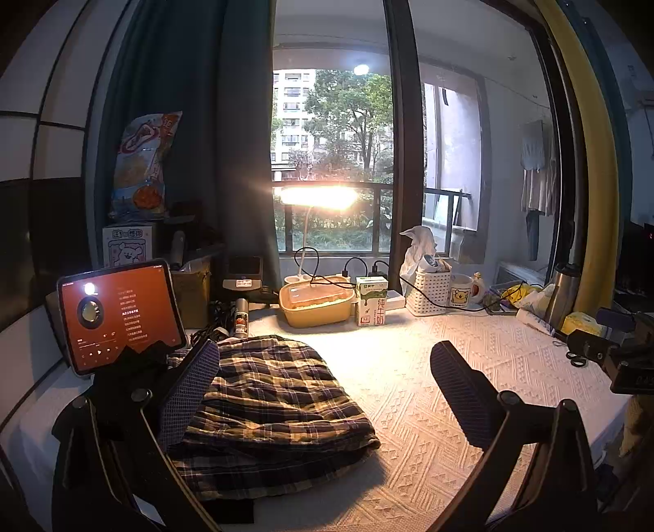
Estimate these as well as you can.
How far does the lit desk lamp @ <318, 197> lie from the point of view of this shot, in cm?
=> 49.3 cm
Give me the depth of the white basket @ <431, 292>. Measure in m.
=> 0.585 m
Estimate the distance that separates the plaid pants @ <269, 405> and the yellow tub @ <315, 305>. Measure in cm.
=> 28.2 cm
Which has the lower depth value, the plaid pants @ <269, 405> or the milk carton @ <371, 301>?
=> the plaid pants
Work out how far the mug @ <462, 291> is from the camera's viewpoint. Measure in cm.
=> 59.7 cm
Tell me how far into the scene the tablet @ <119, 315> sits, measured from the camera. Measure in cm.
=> 33.3 cm
